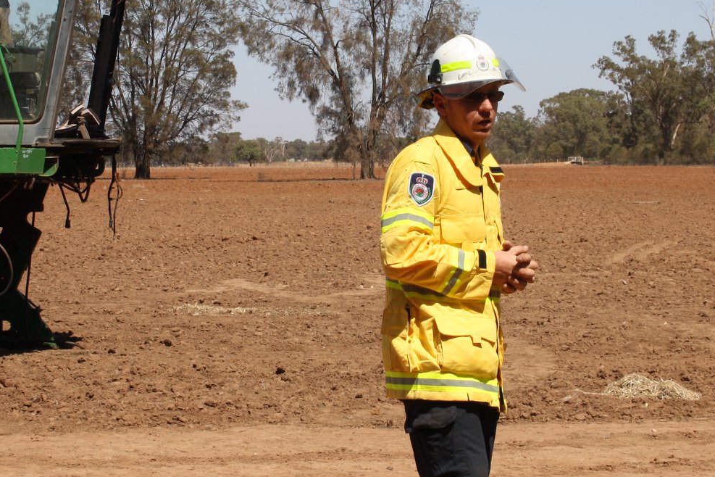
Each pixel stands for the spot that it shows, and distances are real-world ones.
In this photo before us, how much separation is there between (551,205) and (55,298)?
19.7 m

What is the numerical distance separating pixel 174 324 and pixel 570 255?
28.3ft

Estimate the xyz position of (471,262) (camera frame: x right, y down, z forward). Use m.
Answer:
(0.37, 0.08, 3.96)

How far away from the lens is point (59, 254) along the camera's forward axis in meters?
19.2

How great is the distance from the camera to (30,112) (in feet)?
33.5

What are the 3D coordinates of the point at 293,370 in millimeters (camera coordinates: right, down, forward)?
(-533, 1089, 9994)

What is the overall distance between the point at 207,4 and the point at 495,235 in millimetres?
59345

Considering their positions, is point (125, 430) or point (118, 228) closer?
point (125, 430)

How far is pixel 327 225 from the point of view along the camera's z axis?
25.2 m

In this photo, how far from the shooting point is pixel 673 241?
2136 cm

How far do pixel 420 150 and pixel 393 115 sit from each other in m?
52.9

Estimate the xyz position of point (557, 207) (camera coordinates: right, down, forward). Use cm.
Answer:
(515, -80, 3092)

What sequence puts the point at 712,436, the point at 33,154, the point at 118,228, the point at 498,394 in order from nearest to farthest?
the point at 498,394
the point at 712,436
the point at 33,154
the point at 118,228

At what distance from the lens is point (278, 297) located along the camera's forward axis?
14.8m

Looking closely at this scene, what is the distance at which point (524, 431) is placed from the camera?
8.06m

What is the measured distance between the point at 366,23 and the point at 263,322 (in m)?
46.1

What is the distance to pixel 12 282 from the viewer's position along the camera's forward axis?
10559 mm

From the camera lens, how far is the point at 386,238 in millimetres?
4033

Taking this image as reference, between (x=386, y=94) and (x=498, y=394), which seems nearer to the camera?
(x=498, y=394)

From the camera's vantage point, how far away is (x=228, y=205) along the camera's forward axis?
3233 centimetres

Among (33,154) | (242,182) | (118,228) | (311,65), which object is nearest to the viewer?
(33,154)

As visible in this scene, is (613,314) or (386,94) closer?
(613,314)

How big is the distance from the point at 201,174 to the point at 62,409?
54.7 meters
